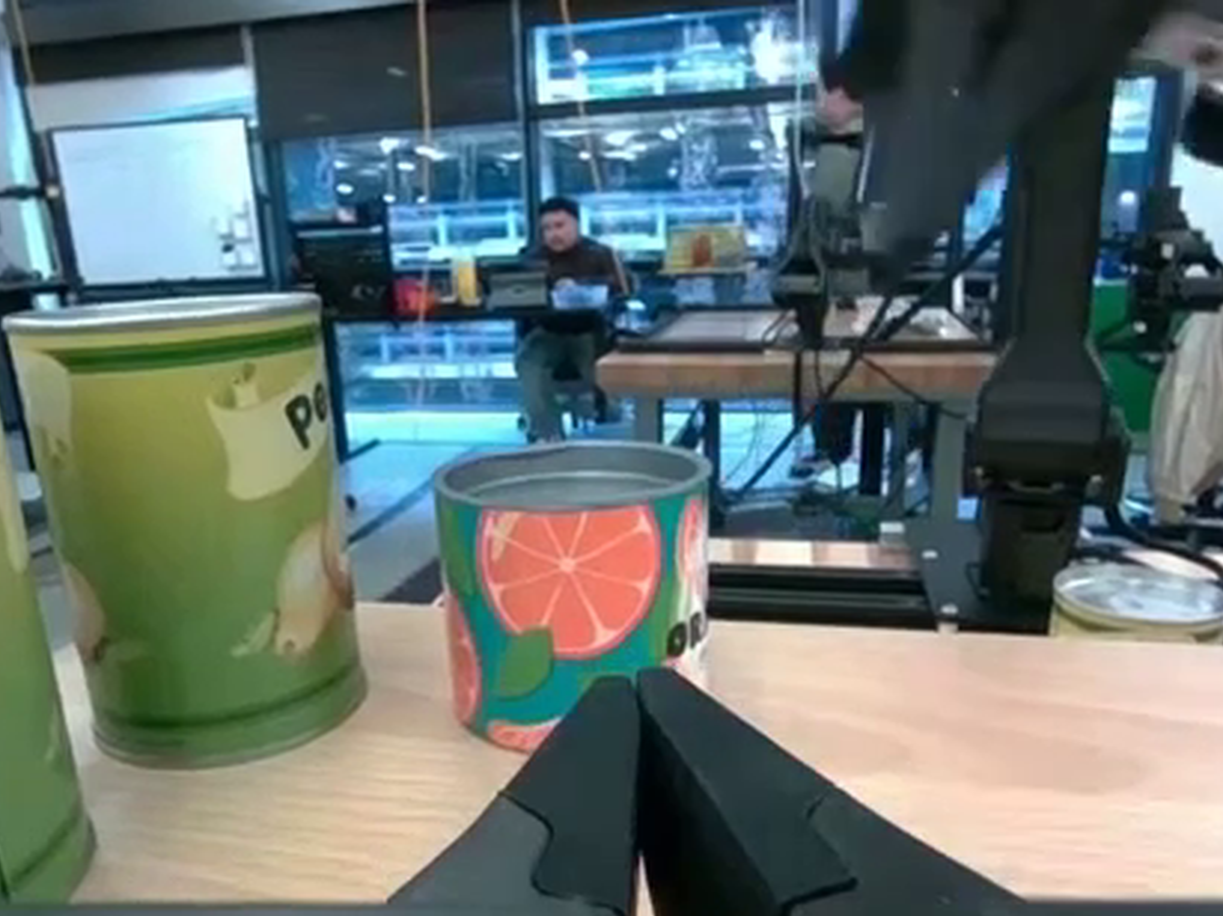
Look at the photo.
**Sanity check: how long is the can near (177,388) really, in inches? Tell me briefly.**
Around 4.0 inches long.

**narrower than 1.9 inches, the can near (177,388)? Return a boolean.**
False

**I want to know how far the silver lid near (242,307) is from the camera. Give it in inches. Tell me briefly.**
Looks like 8.1 inches.

**From the camera, how far is the can near (177,388), in inches? Tell me briefly.**
Roughly 7.6 inches from the viewpoint.

